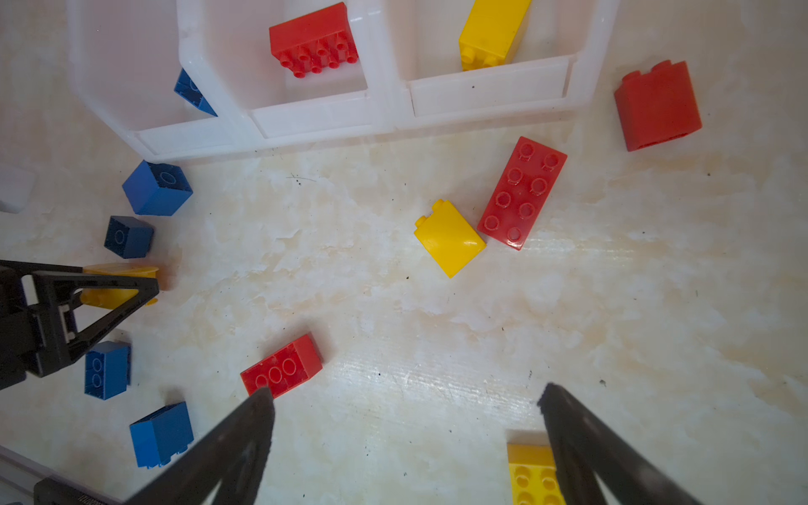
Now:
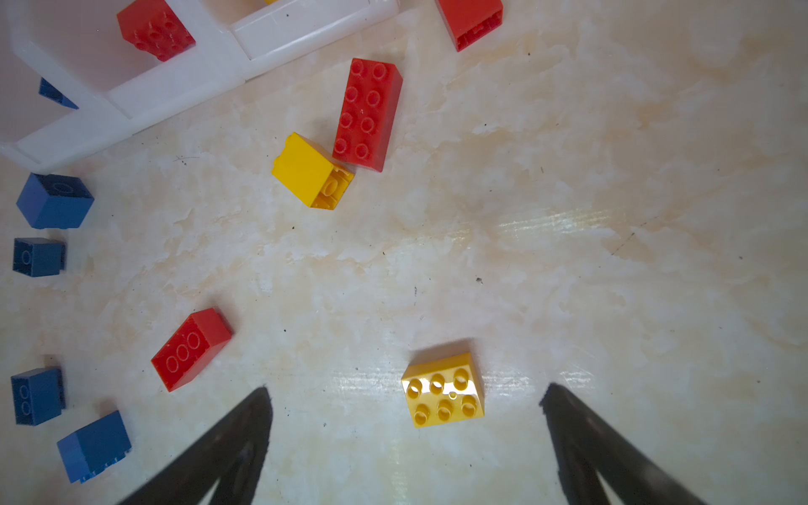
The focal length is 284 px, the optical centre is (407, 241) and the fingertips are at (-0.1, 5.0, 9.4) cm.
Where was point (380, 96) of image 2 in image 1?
[547, 185]
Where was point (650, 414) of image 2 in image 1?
out of view
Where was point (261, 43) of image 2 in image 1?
[432, 105]
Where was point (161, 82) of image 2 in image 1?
[312, 114]
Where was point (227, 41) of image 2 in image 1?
[402, 97]
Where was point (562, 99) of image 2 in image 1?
[736, 230]
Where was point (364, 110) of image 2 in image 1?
[524, 194]
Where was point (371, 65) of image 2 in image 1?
[544, 151]
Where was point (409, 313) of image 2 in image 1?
[518, 393]
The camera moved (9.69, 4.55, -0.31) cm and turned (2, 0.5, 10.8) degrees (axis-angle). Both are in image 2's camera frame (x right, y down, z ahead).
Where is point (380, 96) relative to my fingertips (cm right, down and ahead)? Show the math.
Match in image 1: (547, 185)
Lens distortion: small
Corrected for the turn = (547, 185) rotated by (-2, -0.5, -10.8) degrees = (531, 171)
Shift in x = 531 − 380 = 151 px
Pixels from centre = 531 − 407 = 124 px
Depth = (focal length × move right − pixels from centre × move ahead) ÷ shift = (284 × 9.69 − 124 × (-0.31)) ÷ 151 = (2751.96 − (-38.44)) ÷ 151 = 2790.4 ÷ 151 = 18.5 cm
Right of the camera ≈ -1.8 cm
Down from the camera ≈ -8.9 cm
From the fingertips = (right, down, depth) − fingertips = (-1.8, -8.9, 18.5) − (-0.1, 5.0, 9.4) = (-1.7, -13.9, 9.1) cm
Would closing now pinch that exact spot? no
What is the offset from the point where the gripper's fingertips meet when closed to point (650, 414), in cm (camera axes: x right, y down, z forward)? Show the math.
Match in image 1: out of view, so can't triangulate
Estimated depth ≈ 17.0 cm
Right of the camera ≈ 14.6 cm
Down from the camera ≈ 9.8 cm
From the fingertips = (right, down, depth) − fingertips = (14.6, 9.8, 17.0) − (-0.1, 5.0, 9.4) = (14.7, 4.8, 7.6) cm
Would closing now pinch that exact spot? no
